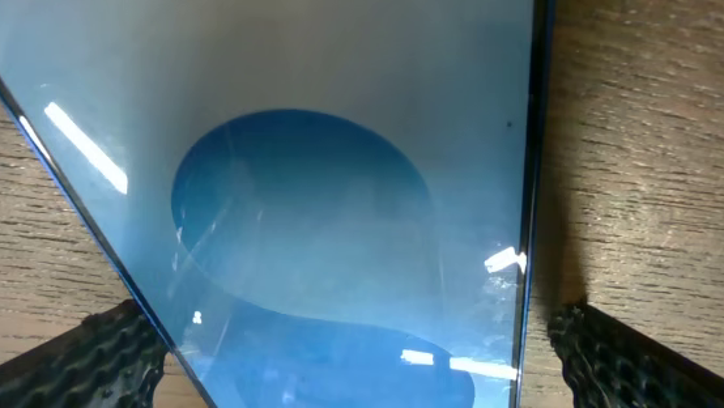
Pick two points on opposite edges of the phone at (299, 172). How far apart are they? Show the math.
Physical size ≈ 8.6 cm
Endpoints: (52, 172), (536, 172)
Apparent size = 536 - 52 = 484 px
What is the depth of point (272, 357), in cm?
9.4
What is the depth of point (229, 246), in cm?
8.0
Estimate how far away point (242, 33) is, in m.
0.06
